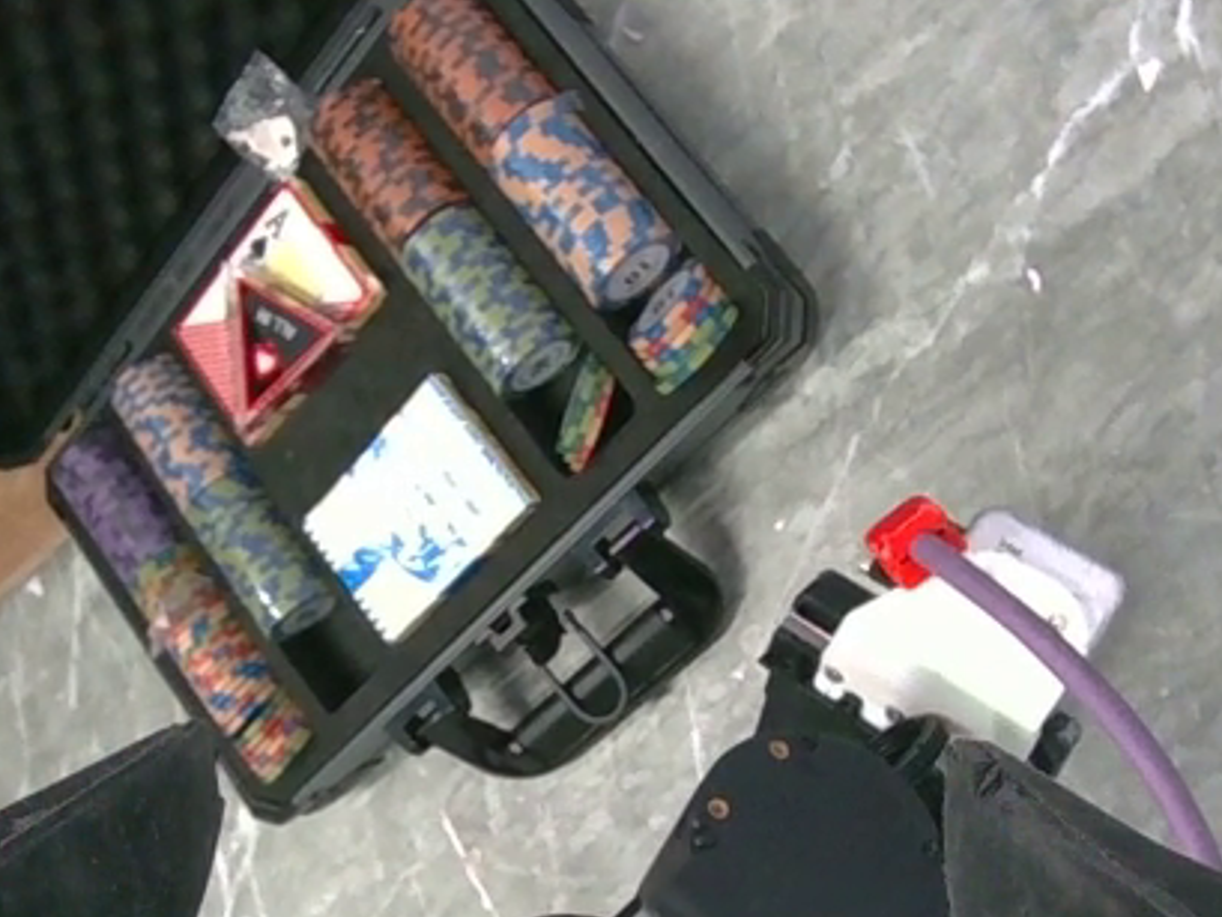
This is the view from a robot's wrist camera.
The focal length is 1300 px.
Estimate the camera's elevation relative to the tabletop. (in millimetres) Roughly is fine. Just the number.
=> 482
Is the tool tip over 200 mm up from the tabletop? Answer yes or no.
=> Yes
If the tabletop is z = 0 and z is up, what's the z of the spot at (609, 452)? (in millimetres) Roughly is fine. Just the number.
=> 52
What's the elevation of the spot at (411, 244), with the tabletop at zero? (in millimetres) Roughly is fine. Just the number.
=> 67
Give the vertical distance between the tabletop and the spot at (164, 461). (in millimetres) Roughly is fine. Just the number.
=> 66
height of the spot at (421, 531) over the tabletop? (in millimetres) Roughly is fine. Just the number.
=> 59
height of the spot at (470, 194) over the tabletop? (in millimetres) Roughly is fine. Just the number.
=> 50
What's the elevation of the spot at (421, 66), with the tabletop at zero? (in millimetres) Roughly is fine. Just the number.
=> 61
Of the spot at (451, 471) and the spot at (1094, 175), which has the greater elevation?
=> spot at (451, 471)
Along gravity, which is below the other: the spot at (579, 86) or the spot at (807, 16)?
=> spot at (807, 16)
